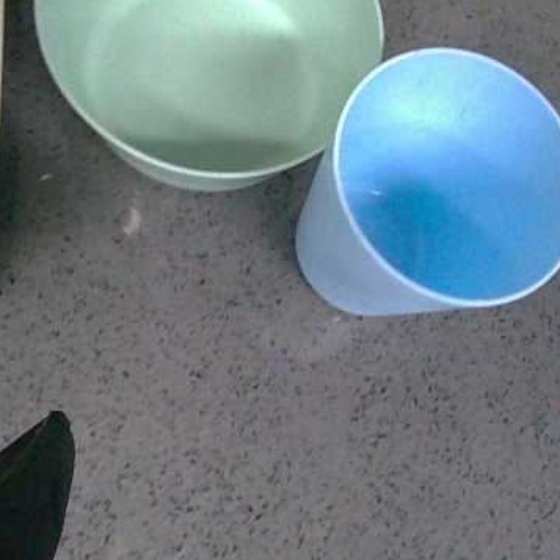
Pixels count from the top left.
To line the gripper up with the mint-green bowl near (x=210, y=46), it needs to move three centimetres to the left.
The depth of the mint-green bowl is twenty-six centimetres.
